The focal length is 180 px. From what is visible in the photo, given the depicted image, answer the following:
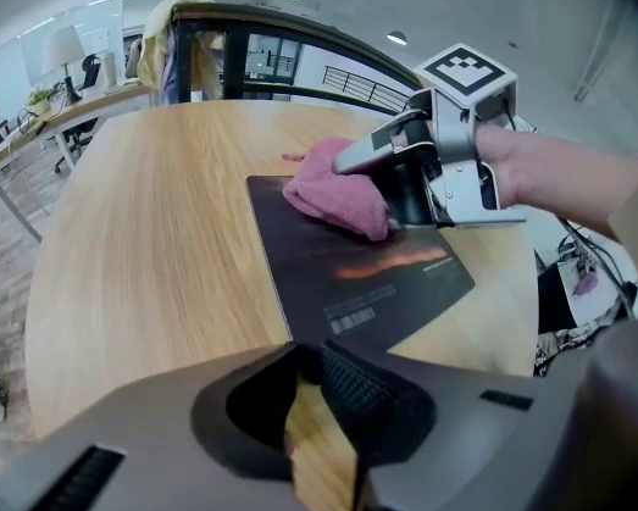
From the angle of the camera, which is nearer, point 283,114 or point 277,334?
point 277,334

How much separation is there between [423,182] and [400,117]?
66 millimetres

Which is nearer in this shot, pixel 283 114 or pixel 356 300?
pixel 356 300

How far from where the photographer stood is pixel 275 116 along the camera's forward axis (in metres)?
0.327

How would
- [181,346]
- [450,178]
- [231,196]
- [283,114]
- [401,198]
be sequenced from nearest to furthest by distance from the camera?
1. [181,346]
2. [450,178]
3. [231,196]
4. [401,198]
5. [283,114]

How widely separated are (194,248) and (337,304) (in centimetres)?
11.3

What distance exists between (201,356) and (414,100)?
23.8cm

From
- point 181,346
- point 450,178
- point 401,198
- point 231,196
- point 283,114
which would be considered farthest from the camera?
point 283,114

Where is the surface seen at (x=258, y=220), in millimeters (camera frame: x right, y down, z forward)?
(-53, -31, 152)

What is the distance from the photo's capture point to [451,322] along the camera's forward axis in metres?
0.152

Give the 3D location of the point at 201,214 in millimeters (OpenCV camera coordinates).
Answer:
(-101, -36, 138)

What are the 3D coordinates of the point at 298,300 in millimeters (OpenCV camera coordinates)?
(-14, 31, 123)

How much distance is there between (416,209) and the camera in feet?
0.577

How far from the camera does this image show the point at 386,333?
0.418 feet

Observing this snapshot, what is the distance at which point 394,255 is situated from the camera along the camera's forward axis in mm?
178

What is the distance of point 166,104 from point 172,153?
17.82 inches

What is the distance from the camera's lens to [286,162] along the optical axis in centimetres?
22.0

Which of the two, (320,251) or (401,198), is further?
(401,198)

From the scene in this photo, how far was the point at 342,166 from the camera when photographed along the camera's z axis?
17.5 cm

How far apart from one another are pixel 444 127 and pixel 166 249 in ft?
0.733

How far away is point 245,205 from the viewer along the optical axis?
15.7 cm

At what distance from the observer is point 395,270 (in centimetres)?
16.7

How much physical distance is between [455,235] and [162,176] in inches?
15.47
